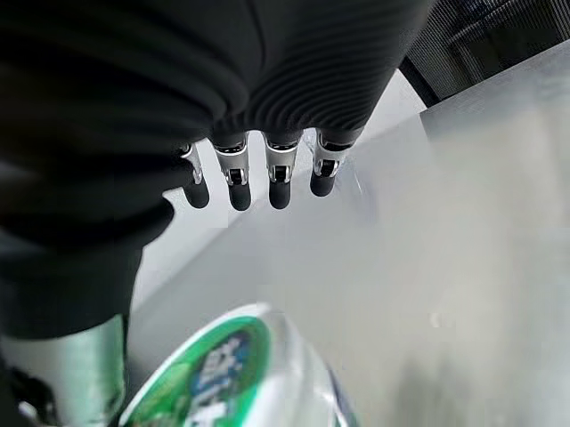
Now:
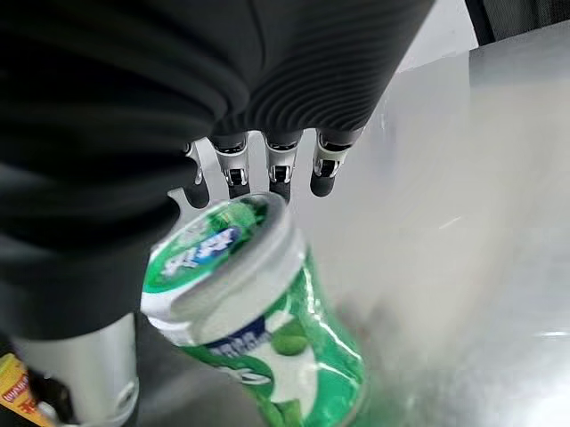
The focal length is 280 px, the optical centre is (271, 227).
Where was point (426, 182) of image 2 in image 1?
[414, 238]
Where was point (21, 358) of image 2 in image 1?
on the gripper
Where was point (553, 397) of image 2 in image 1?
out of view
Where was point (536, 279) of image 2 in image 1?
out of view
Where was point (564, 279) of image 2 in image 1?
out of view
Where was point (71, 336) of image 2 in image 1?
on the gripper
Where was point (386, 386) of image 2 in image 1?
out of view
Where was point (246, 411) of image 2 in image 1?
out of view
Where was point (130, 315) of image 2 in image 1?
on the gripper
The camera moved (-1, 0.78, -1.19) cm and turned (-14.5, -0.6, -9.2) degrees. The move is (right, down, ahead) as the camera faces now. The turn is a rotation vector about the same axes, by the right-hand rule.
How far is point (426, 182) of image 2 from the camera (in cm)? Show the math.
Match in image 1: (414, 238)
Lens distortion: small
Without the rotation = (414, 238) rotated by (14.5, 0.6, 9.2) degrees = (422, 190)
Parallax in y = 190 - 182 = 8 px, too small to triangulate
Depth by eye ≈ 23.0 cm
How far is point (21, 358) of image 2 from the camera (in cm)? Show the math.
Match in image 1: it moves with the camera, so can't triangulate
Depth by eye ≈ 6.2 cm
